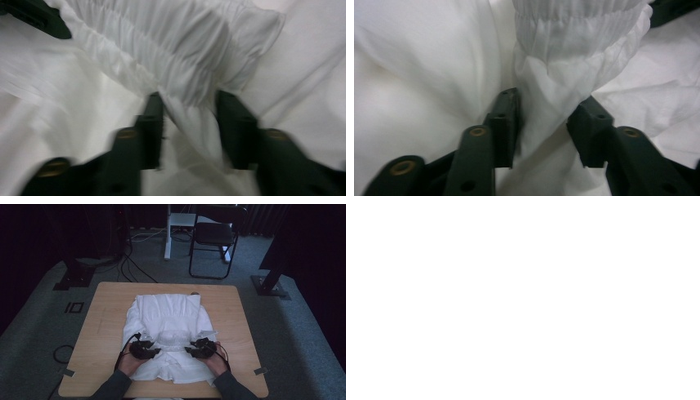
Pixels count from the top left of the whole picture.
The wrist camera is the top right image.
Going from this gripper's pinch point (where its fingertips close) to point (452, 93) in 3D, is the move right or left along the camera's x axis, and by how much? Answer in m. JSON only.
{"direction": "left", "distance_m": 0.059}

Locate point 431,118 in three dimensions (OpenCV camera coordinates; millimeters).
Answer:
(-57, 12, 106)

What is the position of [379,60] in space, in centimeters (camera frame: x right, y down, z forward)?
(-9.6, -2.5, 11.5)

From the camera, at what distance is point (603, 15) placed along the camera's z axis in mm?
71

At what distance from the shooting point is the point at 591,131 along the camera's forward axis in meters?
0.074

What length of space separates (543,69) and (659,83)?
135 mm

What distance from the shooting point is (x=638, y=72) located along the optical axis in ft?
0.533

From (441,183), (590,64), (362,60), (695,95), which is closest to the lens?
(441,183)

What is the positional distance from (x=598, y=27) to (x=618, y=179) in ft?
0.197

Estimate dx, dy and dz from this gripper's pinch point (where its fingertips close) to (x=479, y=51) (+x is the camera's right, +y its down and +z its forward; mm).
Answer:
(-47, -42, 23)

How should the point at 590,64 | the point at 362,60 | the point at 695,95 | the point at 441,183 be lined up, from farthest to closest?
the point at 695,95 > the point at 362,60 > the point at 590,64 > the point at 441,183

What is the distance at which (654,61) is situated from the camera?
0.169 metres

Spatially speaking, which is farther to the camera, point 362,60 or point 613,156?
point 362,60

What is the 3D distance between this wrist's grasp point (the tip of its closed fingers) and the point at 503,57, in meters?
0.052

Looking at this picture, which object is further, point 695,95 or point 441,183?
point 695,95

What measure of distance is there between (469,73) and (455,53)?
0.071ft

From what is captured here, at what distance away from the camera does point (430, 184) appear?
2.40 inches

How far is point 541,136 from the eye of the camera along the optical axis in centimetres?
9.1

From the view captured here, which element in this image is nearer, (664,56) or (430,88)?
(430,88)

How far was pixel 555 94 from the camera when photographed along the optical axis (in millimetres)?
86

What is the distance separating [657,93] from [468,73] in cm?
15.5

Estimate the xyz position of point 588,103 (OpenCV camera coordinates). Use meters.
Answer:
(0.030, 0.003, 0.087)

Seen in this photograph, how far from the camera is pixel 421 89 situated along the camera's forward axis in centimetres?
11.2

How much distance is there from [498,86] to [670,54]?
0.174 meters

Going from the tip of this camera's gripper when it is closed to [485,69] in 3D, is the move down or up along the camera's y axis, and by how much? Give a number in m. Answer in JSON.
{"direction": "up", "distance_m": 0.027}

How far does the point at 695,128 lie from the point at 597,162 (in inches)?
5.34

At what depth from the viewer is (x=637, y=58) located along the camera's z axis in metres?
0.167
